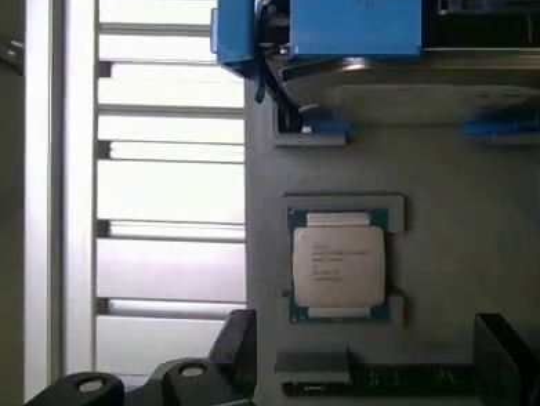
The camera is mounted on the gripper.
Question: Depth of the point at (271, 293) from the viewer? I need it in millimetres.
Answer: Roughly 269 mm from the viewpoint.

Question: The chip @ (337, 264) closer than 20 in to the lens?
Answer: Yep

